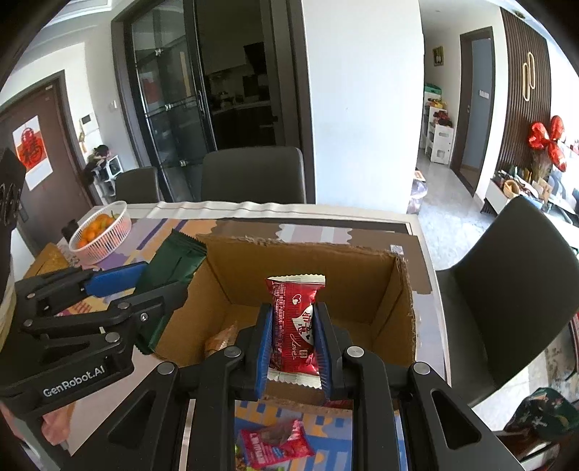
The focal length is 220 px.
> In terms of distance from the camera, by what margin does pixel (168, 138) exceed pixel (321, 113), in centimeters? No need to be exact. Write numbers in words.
Forty-five centimetres.
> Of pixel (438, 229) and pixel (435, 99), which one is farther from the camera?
Pixel (435, 99).
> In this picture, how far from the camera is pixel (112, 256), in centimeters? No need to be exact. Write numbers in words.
Forty-nine centimetres.
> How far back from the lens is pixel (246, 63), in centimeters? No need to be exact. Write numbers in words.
Two hundred fifty centimetres.
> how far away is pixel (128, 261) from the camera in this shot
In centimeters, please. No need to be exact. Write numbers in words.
Forty-seven centimetres.
